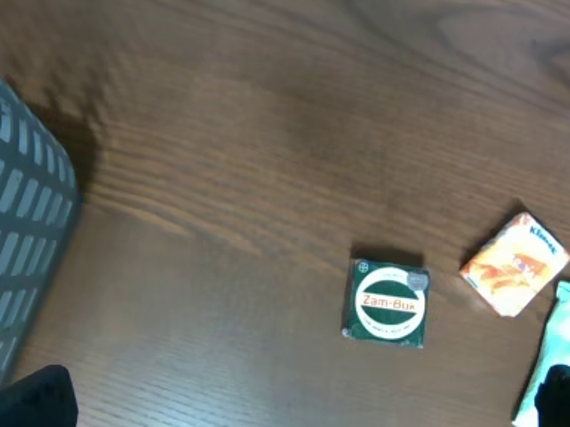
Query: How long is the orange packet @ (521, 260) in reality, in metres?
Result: 0.076 m.
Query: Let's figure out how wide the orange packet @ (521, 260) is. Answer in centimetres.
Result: 5.4 cm.
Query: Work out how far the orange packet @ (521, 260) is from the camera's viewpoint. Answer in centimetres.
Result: 39.3 cm.
